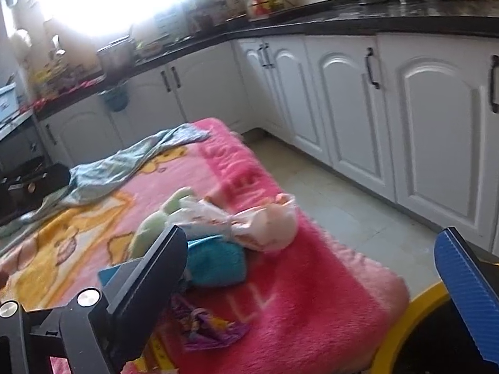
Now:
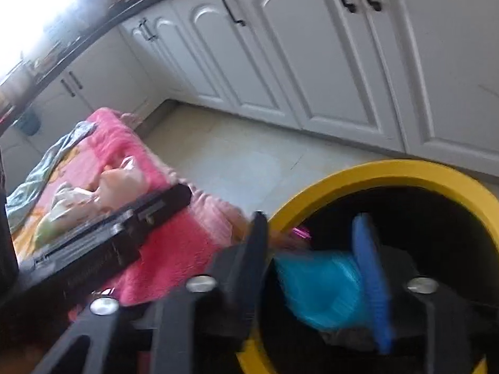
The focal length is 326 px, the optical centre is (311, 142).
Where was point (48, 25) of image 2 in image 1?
[160, 14]
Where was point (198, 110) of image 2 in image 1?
[288, 150]
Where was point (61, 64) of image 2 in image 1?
[166, 57]
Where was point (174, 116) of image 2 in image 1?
[259, 145]
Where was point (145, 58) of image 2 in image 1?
[250, 82]
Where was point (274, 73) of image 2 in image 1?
[390, 142]
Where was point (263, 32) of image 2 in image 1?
[396, 101]
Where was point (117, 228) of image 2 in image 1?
moved
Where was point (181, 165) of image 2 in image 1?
hidden
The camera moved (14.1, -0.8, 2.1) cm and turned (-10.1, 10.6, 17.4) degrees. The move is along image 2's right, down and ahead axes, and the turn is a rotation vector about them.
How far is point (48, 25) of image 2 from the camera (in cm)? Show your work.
Same point in image 1: (160, 14)
Lens distortion: too large to triangulate
Estimated depth ≈ 160.1 cm
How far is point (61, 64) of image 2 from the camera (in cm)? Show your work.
Same point in image 1: (166, 57)
Lens distortion: too large to triangulate
Estimated depth ≈ 139.1 cm
